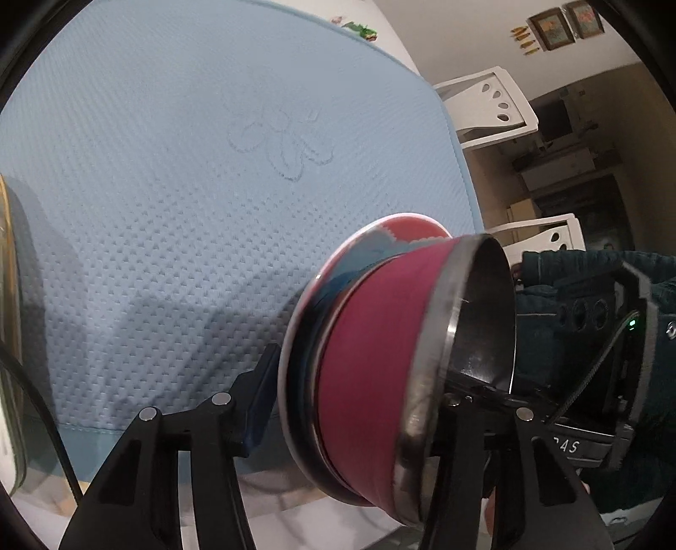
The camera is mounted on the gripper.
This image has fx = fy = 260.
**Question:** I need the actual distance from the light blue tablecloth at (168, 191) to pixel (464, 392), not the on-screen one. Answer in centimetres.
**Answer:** roughly 16.7 cm

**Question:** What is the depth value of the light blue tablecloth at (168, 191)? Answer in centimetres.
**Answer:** roughly 11.5 cm

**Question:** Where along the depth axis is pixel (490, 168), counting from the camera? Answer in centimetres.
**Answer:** roughly 253.8 cm

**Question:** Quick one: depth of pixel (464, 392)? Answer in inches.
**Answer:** roughly 3.0 in

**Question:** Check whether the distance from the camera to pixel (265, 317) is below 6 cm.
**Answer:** no

